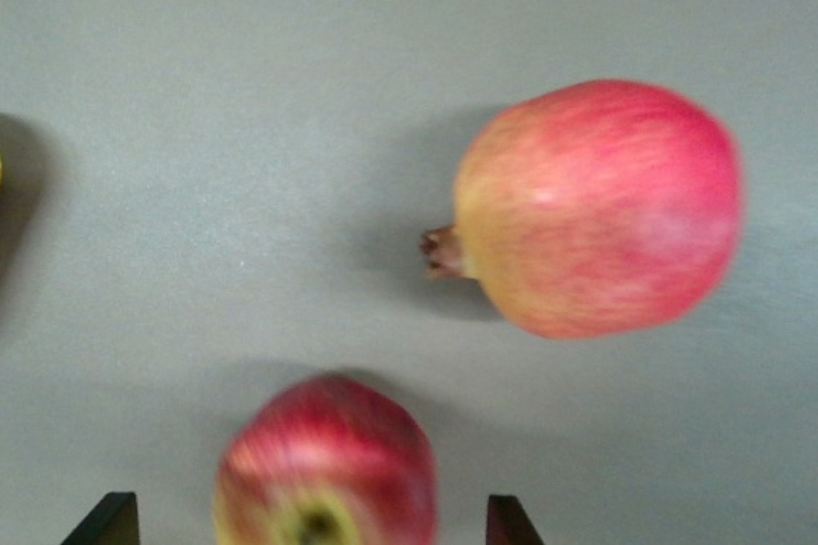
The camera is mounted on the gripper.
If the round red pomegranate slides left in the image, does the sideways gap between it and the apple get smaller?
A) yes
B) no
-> A
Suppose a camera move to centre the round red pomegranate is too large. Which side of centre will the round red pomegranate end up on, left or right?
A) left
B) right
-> A
